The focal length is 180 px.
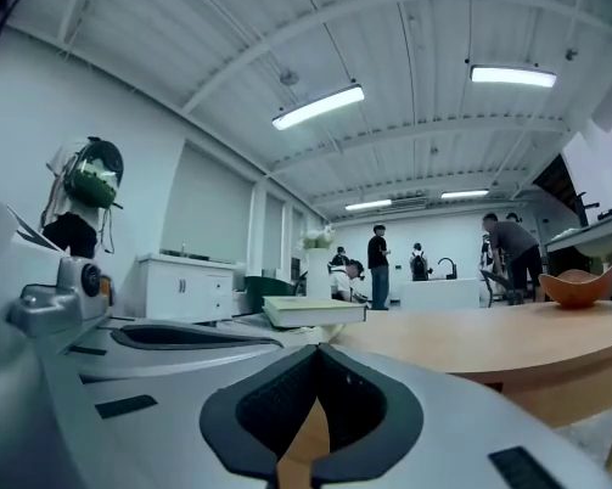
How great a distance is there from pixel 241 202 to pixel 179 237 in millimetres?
1351

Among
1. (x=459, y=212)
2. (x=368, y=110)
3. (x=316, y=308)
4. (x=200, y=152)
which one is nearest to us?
(x=316, y=308)

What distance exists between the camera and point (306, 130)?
2.682 metres

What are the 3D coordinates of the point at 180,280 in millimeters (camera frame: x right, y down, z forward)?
(-1215, 331, 1585)

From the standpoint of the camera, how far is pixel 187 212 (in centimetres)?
236.0

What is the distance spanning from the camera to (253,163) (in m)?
3.142

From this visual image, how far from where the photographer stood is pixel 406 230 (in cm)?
438.3

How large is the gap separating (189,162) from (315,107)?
6.293 ft

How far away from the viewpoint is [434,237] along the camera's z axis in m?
4.001

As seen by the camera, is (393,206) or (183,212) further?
(393,206)

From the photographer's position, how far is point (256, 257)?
10.785 ft

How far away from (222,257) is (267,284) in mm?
927

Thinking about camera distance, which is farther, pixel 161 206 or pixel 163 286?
pixel 161 206

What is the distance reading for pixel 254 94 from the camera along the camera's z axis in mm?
2010

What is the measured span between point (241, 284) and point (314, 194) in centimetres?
284.2

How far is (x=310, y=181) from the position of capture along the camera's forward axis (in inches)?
161.04

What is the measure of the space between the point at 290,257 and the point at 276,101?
3.017 metres

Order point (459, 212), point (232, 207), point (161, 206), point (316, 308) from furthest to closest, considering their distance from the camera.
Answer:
point (459, 212) → point (232, 207) → point (161, 206) → point (316, 308)

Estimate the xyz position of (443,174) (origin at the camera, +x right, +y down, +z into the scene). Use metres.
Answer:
(2.949, -1.569, 3.290)

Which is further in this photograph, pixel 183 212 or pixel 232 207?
pixel 232 207

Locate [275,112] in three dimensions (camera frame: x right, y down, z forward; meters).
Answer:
(-0.451, -1.882, 2.329)

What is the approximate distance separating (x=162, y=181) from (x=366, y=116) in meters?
2.844

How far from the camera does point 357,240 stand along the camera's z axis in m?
4.672
